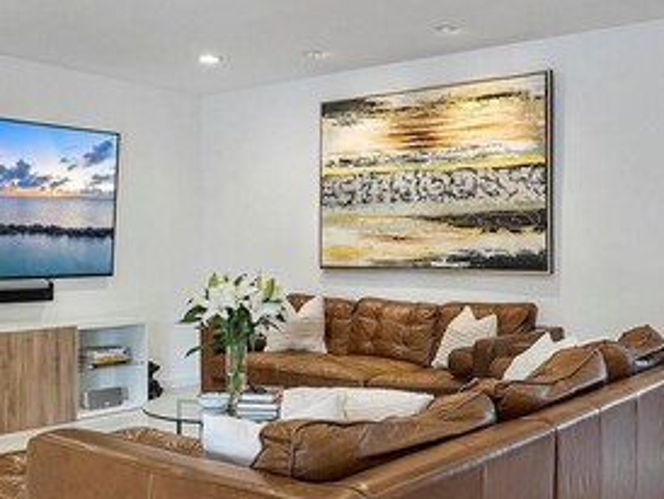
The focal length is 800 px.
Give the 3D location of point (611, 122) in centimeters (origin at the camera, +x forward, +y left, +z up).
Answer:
(502, -179, 81)

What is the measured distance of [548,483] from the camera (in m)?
2.40

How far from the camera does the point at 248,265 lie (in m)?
7.08

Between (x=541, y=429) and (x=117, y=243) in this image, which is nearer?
(x=541, y=429)

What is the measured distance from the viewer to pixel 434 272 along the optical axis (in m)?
5.88

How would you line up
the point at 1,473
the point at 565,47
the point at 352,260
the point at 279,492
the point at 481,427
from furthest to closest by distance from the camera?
the point at 352,260 > the point at 565,47 > the point at 1,473 > the point at 481,427 > the point at 279,492

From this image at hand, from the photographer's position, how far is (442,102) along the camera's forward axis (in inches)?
226

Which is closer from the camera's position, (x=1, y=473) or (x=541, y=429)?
(x=541, y=429)

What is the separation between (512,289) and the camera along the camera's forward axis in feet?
17.9

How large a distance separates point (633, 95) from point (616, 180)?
537 millimetres

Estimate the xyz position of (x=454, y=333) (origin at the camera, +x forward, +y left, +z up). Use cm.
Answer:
(522, -81, -55)

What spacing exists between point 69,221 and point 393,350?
8.90 feet

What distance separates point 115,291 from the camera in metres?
6.74

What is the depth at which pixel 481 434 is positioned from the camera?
2.23 metres

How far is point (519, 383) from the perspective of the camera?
2600 mm

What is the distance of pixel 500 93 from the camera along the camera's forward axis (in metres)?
5.42

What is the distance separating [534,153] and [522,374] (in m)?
1.93

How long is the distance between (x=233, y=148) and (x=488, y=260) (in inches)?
109

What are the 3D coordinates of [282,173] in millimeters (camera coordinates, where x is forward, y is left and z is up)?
(6837, 413, 649)

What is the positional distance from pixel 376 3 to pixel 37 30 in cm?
229

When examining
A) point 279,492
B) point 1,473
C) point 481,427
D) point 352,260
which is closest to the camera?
point 279,492

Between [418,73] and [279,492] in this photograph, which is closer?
[279,492]

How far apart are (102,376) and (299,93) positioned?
9.11 feet
